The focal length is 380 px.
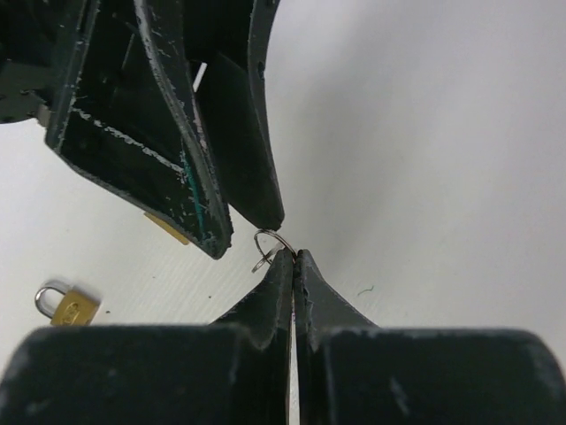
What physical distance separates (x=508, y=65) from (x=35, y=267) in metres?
0.502

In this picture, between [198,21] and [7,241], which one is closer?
[198,21]

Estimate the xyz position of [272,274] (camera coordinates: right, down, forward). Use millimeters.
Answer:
(-3, 18, 113)

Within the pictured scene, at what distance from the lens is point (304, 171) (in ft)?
1.204

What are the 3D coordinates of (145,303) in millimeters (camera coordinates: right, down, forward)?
(-132, 87, 372)

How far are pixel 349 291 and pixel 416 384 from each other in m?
0.335

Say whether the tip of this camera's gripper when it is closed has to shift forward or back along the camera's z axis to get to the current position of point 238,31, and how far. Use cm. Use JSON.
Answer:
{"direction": "forward", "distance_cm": 2.8}

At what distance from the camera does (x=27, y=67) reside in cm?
20.7

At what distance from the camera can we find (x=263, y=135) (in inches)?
7.23

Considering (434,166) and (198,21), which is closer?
(198,21)

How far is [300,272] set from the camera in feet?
0.382

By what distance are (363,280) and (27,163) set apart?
351 mm

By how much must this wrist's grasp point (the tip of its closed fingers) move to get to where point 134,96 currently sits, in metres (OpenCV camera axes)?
(-0.065, -0.065, 0.009)

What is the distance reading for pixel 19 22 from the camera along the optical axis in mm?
202

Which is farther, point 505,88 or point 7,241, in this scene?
point 7,241

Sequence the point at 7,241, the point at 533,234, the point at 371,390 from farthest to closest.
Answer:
the point at 7,241 > the point at 533,234 > the point at 371,390

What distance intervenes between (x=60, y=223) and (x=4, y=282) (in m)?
0.080

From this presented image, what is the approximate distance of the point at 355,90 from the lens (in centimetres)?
36.8

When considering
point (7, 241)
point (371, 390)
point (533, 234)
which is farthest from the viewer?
point (7, 241)

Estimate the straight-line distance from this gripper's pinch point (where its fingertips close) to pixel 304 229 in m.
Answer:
0.215

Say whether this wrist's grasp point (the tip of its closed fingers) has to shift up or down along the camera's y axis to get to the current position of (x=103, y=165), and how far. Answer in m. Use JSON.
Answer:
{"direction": "up", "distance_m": 0.037}

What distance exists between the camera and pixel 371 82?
1.205 ft

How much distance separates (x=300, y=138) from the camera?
0.369 metres

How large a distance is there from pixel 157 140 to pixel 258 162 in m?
0.048

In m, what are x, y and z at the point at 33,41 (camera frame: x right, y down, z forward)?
(-0.132, -0.090, 0.206)

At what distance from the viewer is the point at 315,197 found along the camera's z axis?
0.365 meters

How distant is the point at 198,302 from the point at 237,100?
9.43 inches
